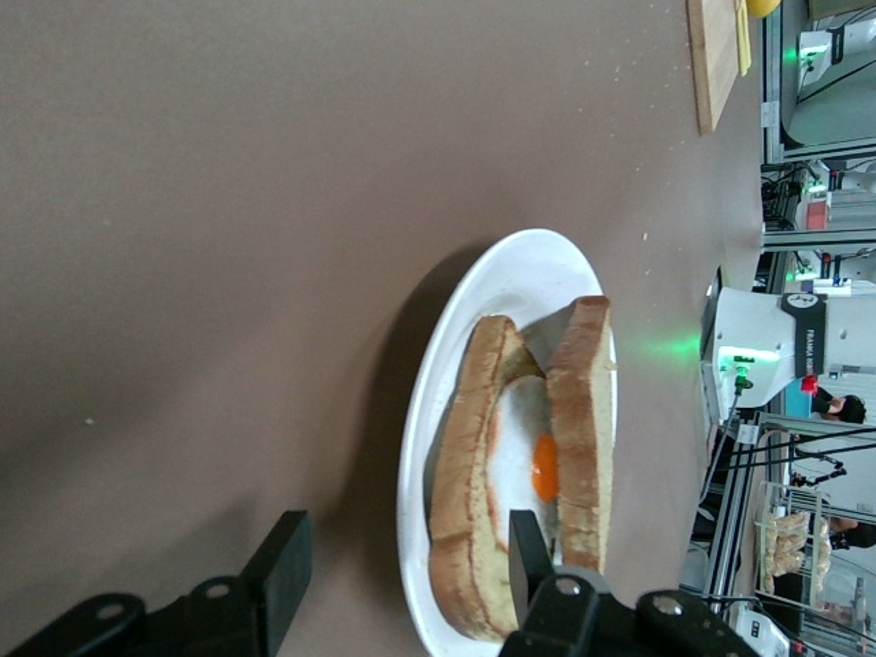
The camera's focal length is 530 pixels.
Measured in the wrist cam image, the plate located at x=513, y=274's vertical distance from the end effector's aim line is 0.083 meters up.
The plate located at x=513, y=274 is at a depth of 0.264 meters.
